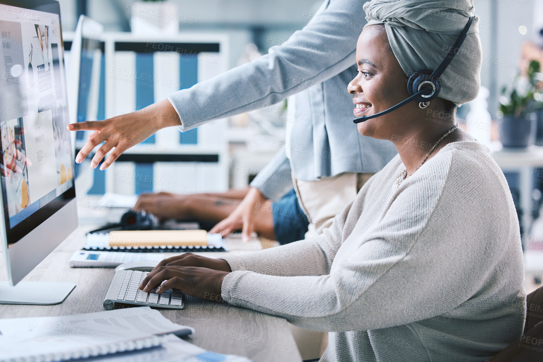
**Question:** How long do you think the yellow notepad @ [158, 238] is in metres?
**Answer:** 0.20

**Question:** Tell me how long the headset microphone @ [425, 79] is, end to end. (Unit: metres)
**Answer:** 0.25

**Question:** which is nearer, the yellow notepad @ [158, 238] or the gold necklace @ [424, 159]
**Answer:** gold necklace

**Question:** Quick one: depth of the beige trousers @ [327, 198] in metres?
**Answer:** 1.43

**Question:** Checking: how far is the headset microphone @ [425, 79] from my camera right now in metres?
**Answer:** 1.09

